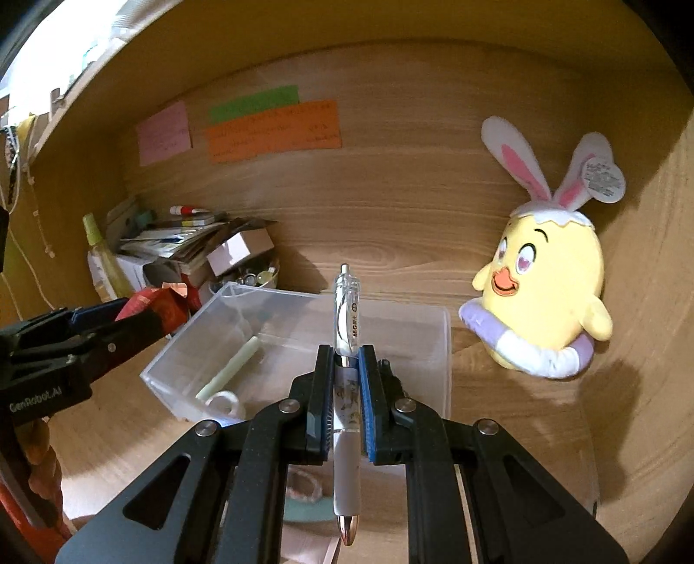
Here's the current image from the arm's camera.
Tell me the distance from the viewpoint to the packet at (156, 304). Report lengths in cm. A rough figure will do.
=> approx. 13 cm
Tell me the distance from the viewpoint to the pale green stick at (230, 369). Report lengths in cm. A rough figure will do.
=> approx. 27 cm
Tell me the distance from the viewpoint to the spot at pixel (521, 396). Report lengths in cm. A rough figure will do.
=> approx. 22 cm
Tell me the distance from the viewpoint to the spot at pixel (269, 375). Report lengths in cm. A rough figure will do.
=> approx. 29 cm
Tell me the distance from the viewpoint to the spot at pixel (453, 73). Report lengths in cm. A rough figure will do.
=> approx. 21 cm
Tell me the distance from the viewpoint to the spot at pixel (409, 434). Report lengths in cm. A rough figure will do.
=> approx. 7 cm
